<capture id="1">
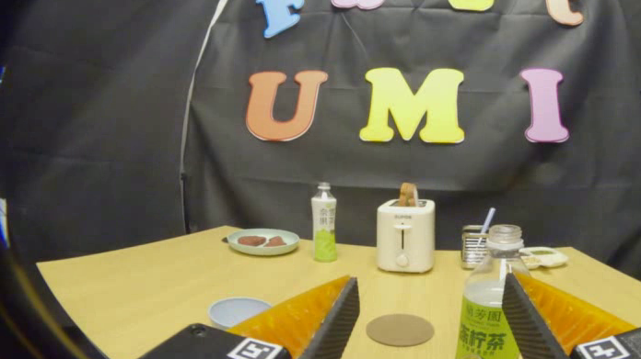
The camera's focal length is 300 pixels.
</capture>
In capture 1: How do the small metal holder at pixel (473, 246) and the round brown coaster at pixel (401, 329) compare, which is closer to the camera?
Pretty sure it's the round brown coaster.

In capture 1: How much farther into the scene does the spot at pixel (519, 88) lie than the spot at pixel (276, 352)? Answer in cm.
Around 63.5 cm, I think.

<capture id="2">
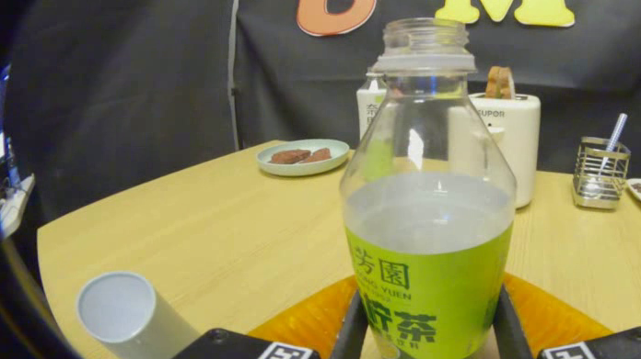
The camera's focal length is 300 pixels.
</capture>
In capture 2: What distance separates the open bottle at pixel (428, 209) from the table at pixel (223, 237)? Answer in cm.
roughly 31.5 cm

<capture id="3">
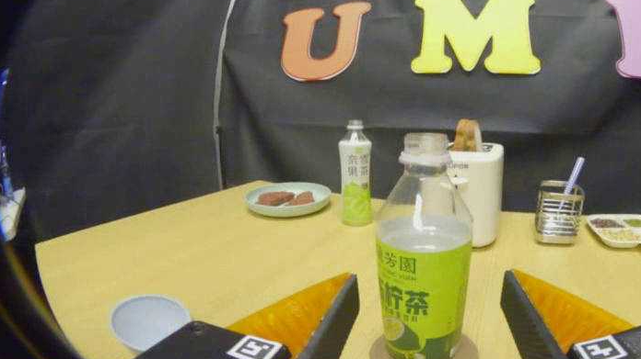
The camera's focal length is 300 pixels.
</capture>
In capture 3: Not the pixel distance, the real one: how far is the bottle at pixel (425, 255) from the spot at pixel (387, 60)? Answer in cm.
Straight line: 72.1 cm.

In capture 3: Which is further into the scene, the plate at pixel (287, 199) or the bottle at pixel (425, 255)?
I'd go with the plate.

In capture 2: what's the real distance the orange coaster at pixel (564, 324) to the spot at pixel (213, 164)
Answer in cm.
~72.5 cm

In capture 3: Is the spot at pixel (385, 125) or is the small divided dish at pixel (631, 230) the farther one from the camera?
I'd go with the spot at pixel (385, 125).

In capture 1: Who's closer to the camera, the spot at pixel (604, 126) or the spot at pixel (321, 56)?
the spot at pixel (604, 126)

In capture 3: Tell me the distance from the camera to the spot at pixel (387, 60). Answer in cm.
Estimated at 72.7 cm.

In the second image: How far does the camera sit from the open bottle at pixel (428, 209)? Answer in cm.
I'd estimate 8.4 cm.

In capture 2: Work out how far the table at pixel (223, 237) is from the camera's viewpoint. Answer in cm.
34.7 cm, roughly.

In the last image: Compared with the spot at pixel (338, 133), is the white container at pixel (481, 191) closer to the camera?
yep

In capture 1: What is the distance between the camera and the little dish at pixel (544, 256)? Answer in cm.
About 49.3 cm.

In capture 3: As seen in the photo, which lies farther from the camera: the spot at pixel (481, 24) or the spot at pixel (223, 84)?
Looks like the spot at pixel (223, 84).

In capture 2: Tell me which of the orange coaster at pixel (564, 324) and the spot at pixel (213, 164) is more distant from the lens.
My answer is the spot at pixel (213, 164).

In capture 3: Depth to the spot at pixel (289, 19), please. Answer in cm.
Looks like 91.2 cm.

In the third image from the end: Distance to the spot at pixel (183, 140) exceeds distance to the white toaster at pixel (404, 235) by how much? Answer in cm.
About 63.9 cm further away.

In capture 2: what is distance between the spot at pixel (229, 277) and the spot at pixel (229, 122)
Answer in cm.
About 98.9 cm, straight-line.

